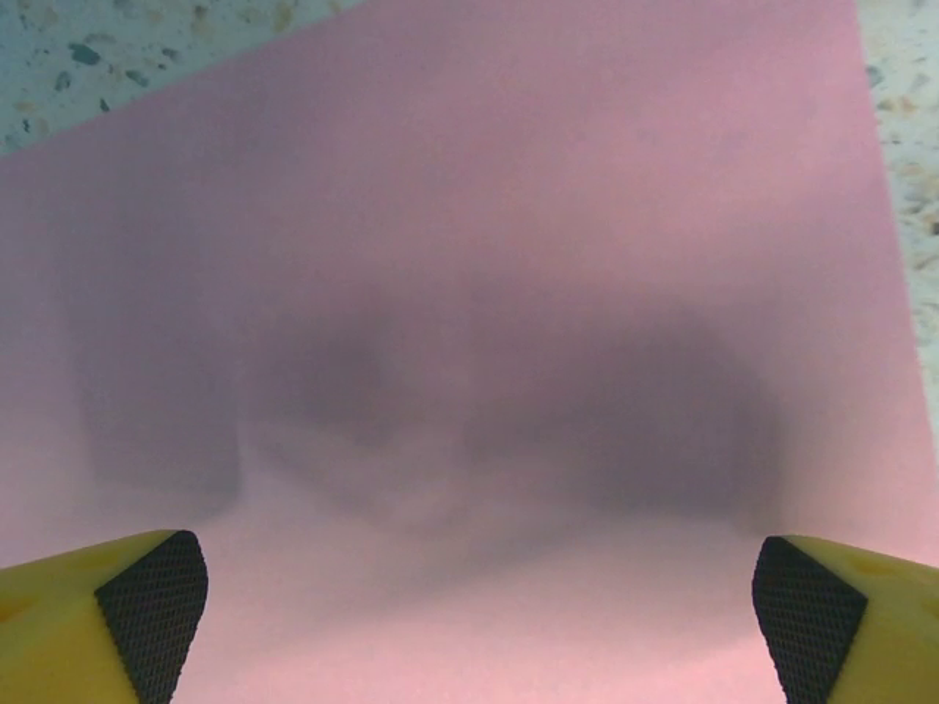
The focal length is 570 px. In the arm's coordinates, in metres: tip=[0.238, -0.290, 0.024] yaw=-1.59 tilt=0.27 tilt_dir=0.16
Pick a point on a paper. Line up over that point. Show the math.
Paper: at (470, 264)
Spot straight below the gripper: (481, 520)
Error right in the image ≈ -0.002 m
Error up in the image ≈ 0.047 m
Image right, in the arm's axes = (cos(yaw), sin(yaw)) = (cos(-1.59), sin(-1.59)) = (-0.019, -1.000)
Image up, in the arm's axes = (-sin(yaw), cos(yaw)) = (1.000, -0.019)
Move = error right × image right + error up × image up = -0.002 × (-0.019, -1.000) + 0.047 × (1.000, -0.019) = (0.047, 0.001) m
New position = tip + move = (0.238, -0.290) + (0.047, 0.001) = (0.285, -0.289) m
Length of the move = √(0.047² + 0.001²) = 0.047 m
Lined up already (within 0.02 m)? 0.047 ≥ 0.02, so no
